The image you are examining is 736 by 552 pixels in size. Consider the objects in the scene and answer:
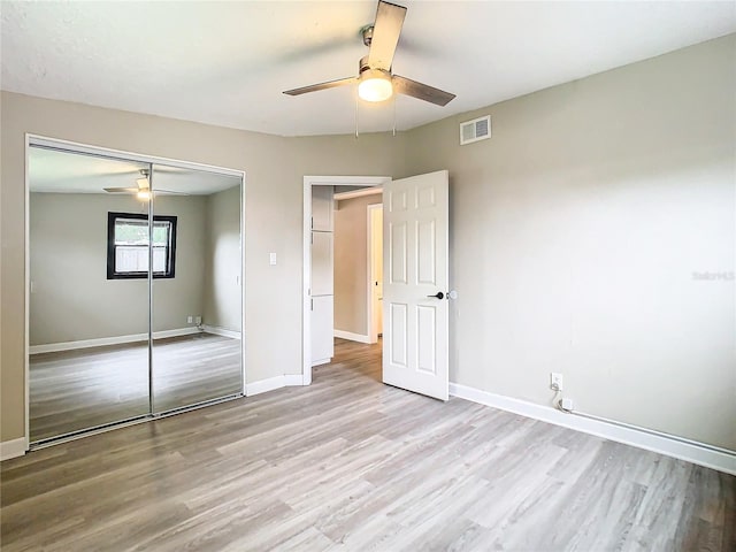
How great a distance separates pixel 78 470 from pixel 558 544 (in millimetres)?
2697

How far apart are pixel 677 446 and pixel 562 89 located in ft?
8.45

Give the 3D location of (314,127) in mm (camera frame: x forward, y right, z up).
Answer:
(3693, -507, 1412)

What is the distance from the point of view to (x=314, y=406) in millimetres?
3412

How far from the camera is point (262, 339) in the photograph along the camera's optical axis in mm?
3832

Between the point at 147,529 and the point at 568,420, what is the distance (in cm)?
278

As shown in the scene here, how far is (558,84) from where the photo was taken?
9.57 ft

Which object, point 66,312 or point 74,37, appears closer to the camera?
point 74,37

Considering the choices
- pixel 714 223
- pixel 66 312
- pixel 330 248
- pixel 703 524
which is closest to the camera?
pixel 703 524

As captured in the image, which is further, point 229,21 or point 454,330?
point 454,330

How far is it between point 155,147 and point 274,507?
2.85m

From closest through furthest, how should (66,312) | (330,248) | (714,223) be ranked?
(714,223) < (66,312) < (330,248)

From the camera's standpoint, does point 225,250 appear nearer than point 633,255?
No

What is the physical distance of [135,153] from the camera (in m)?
3.10

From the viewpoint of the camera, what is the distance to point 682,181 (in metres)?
2.44

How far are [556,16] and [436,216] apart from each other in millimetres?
1738

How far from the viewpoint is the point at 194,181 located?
347cm

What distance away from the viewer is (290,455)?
2541 mm

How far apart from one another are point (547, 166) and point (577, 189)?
11.8 inches

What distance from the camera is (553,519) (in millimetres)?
1904

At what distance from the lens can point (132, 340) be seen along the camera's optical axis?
3230 mm

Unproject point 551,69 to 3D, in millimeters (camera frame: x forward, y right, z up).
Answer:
(2664, 1254, 1412)

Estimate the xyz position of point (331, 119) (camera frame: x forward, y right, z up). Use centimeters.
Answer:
(349, -32, 141)
